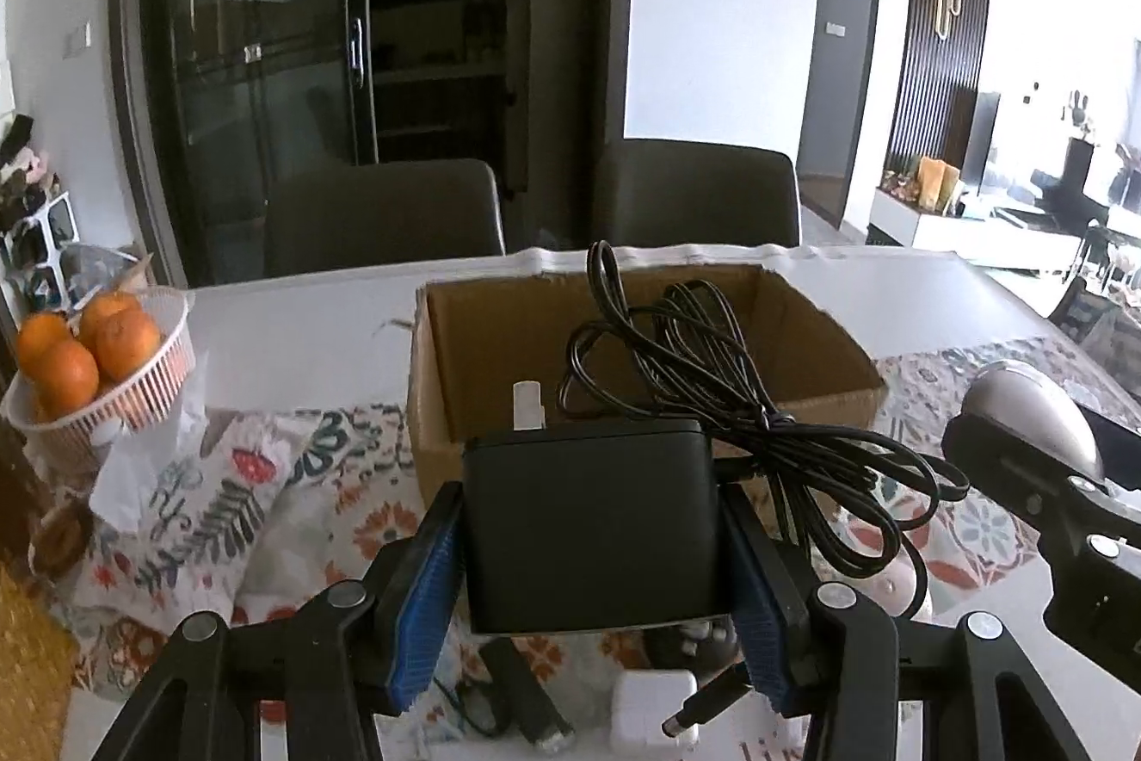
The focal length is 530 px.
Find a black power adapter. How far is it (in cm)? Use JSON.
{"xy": [593, 521], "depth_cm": 9.8}
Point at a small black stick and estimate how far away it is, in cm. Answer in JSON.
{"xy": [528, 706], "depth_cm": 22.4}
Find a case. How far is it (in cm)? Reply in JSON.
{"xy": [1027, 413], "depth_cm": 10.9}
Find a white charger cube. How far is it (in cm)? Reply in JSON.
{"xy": [653, 710], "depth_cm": 22.3}
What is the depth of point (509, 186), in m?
1.738
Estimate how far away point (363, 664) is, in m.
0.061
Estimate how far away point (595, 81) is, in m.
1.422
